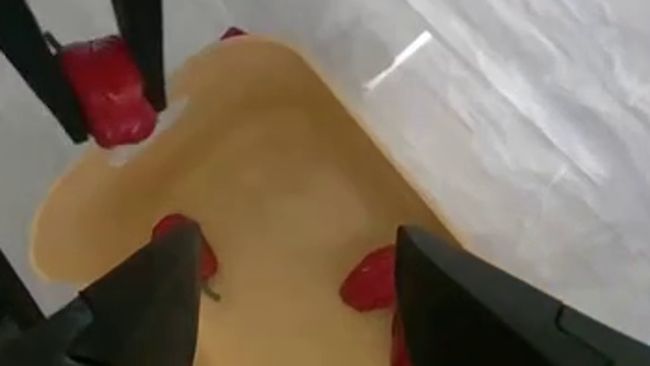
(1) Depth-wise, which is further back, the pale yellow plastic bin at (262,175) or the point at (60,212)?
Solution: The pale yellow plastic bin at (262,175).
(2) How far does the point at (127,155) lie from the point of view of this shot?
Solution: 10.1 in.
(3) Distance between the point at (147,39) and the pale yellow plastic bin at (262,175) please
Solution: 6.3 in.
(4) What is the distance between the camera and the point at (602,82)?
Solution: 11.7 in.
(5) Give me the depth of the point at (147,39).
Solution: 6.2 in.
